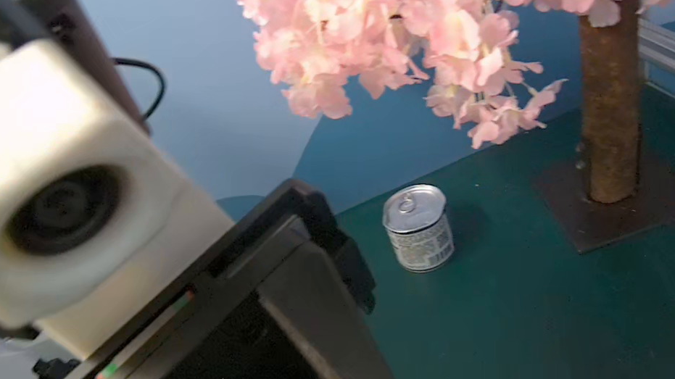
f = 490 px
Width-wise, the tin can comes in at seven centimetres.
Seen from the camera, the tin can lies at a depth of fifty-five centimetres.
